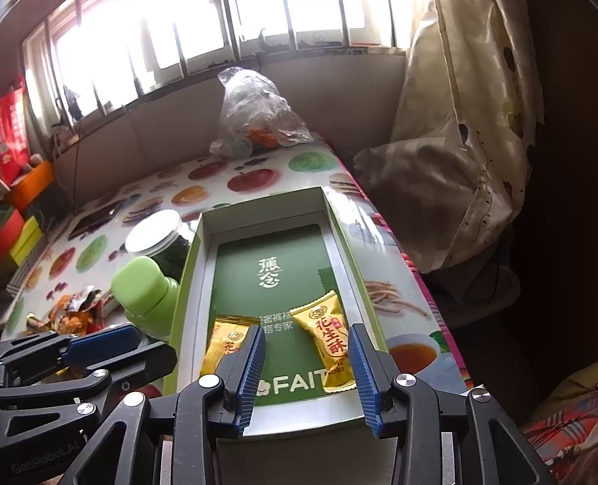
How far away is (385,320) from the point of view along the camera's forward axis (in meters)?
0.189

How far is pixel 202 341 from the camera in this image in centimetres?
19.9

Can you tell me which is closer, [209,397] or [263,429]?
[209,397]

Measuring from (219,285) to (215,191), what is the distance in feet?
0.770

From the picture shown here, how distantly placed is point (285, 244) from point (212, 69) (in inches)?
21.59

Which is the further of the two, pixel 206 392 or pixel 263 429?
pixel 263 429

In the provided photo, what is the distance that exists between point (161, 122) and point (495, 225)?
0.830m

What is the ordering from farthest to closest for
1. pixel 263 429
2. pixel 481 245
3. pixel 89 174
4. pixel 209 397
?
pixel 89 174 > pixel 481 245 > pixel 263 429 > pixel 209 397

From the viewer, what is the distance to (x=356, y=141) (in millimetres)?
666

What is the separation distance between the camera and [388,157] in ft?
1.902

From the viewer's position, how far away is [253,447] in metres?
0.125

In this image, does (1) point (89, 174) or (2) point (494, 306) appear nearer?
(2) point (494, 306)

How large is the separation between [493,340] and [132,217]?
94.4 centimetres

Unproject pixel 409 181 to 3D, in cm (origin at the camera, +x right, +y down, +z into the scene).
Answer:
(24.9, -14.2, 53.8)

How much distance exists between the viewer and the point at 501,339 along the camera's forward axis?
54.0 centimetres

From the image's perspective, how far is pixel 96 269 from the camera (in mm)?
320

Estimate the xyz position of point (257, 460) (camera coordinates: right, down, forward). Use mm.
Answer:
(-27, 136, 118)

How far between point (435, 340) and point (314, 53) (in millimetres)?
667

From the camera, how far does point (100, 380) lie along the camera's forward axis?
0.072 m

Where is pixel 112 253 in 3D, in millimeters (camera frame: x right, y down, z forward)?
(-304, 11, 344)

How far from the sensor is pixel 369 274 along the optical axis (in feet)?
0.751

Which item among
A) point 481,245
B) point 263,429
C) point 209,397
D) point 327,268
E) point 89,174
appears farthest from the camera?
point 89,174

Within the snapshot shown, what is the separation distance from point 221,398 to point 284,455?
9.7 centimetres
